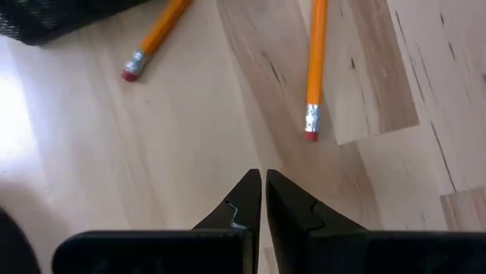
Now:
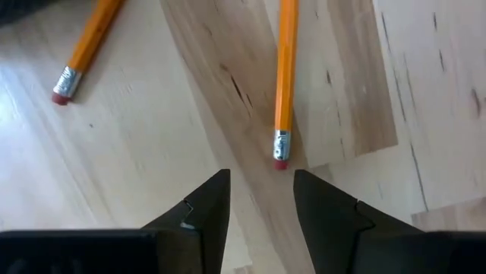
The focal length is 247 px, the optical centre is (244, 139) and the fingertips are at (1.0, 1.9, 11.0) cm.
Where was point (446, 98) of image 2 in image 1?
[459, 81]
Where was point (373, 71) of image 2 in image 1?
[391, 57]
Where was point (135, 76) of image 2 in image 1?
[191, 62]
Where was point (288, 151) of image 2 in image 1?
[319, 124]
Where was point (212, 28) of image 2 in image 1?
[256, 24]
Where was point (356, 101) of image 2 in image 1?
[378, 82]
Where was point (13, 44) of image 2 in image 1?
[97, 36]
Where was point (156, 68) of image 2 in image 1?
[209, 56]
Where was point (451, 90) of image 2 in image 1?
[463, 74]
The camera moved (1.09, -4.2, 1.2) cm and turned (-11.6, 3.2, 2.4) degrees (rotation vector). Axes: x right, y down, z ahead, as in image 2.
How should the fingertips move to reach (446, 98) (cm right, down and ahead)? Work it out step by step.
Match in image 1: (459, 81)
Lens distortion: small
With the camera's turn undone = (459, 81) rotated by (11.6, -3.2, -2.4) degrees = (447, 20)
Disparity in y = 20 - 98 = -78 px
Pixels from centre = 20 - 139 = -119 px
Depth = (focal length × move down - pixels from centre × move ahead) / disparity = (247 × (-4.2) - (-119) × 1.2) / (-78) = (-1037.4 - (-142.8)) / (-78) = -894.6 / (-78) = 11.5 cm
Right of the camera = (x - centre x) × depth / focal length = (446 - 244) × 11.5 / 247 = 9.4 cm
Down from the camera = (y - centre y) × depth / focal length = (98 - 139) × 11.5 / 247 = -1.9 cm
Offset = (right, down, depth) - fingertips = (9.4, -1.9, 11.5) - (1.0, 1.9, 11.0) = (8.4, -3.8, 0.5) cm
Between the fingers? no
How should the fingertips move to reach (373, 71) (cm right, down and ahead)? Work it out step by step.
Match in image 1: (391, 57)
Lens distortion: small
With the camera's turn undone = (391, 57) rotated by (11.6, -3.2, -2.4) degrees = (381, -6)
Disparity in y = -6 - 71 = -77 px
Pixels from centre = -6 - 139 = -145 px
Depth = (focal length × move down - pixels from centre × move ahead) / disparity = (247 × (-4.2) - (-145) × 1.2) / (-77) = (-1037.4 - (-174)) / (-77) = -863.4 / (-77) = 11.2 cm
Right of the camera = (x - centre x) × depth / focal length = (373 - 244) × 11.2 / 247 = 5.8 cm
Down from the camera = (y - centre y) × depth / focal length = (71 - 139) × 11.2 / 247 = -3.1 cm
Offset = (right, down, depth) - fingertips = (5.8, -3.1, 11.2) - (1.0, 1.9, 11.0) = (4.8, -5.0, 0.2) cm
Between the fingers? no
